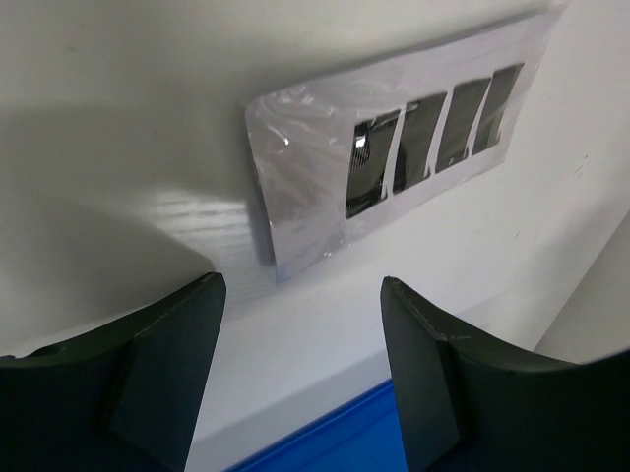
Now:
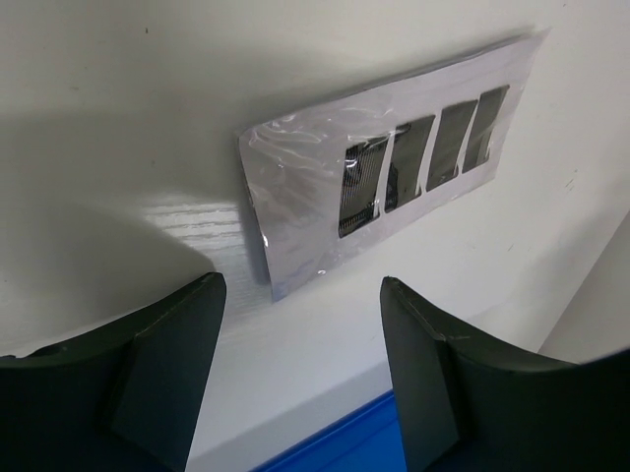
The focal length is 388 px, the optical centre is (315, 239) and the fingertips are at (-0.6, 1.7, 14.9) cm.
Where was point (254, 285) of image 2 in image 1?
[258, 266]
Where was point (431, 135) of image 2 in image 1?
[442, 113]
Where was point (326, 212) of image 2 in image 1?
[333, 191]
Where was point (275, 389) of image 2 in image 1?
[279, 373]
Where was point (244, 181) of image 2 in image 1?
[250, 156]
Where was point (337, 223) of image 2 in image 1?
[344, 203]
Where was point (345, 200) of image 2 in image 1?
[352, 178]
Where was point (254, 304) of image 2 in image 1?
[258, 286]
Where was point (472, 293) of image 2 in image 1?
[477, 281]
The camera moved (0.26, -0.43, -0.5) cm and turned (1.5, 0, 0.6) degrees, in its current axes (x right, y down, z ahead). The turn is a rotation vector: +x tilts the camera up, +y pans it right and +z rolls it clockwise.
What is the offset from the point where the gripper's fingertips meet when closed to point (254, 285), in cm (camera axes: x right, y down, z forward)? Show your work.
In image 1: (258, 266)
Lens distortion: small
With the camera's turn undone = (258, 266) rotated by (-1.5, 0, -0.6) degrees = (258, 277)
Parallax in y = 277 - 285 = -8 px, too small to triangulate
Depth by eye ≈ 16.4 cm
Right of the camera = (x - centre x) * depth / focal length = (254 - 315) * 16.4 / 388 = -2.6 cm
Down from the camera = (y - centre y) * depth / focal length = (285 - 239) * 16.4 / 388 = 1.9 cm
From the fingertips = (right, down, depth) - fingertips = (-2.6, 1.9, 16.4) - (-0.6, 1.7, 14.9) = (-2.0, 0.2, 1.5) cm
Is that point where the fingertips would close? maybe
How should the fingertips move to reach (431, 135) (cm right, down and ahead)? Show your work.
In image 1: (442, 113)
Lens distortion: small
With the camera's turn undone = (442, 113) rotated by (-1.5, 0, -0.6) degrees = (440, 123)
Parallax in y = 123 - 135 = -12 px
Pixels from centre = 123 - 239 = -116 px
Depth = (focal length * move down - pixels from centre * move ahead) / parallax = (388 * (-0.43) - (-116) * (-0.5)) / (-12) = (-166.84 - 58) / (-12) = -224.84 / (-12) = 18.7 cm
Right of the camera = (x - centre x) * depth / focal length = (431 - 315) * 18.7 / 388 = 5.6 cm
Down from the camera = (y - centre y) * depth / focal length = (135 - 239) * 18.7 / 388 = -5.0 cm
From the fingertips = (right, down, depth) - fingertips = (5.6, -5.0, 18.7) - (-0.6, 1.7, 14.9) = (6.2, -6.7, 3.8) cm
Is that point where the fingertips would close? no
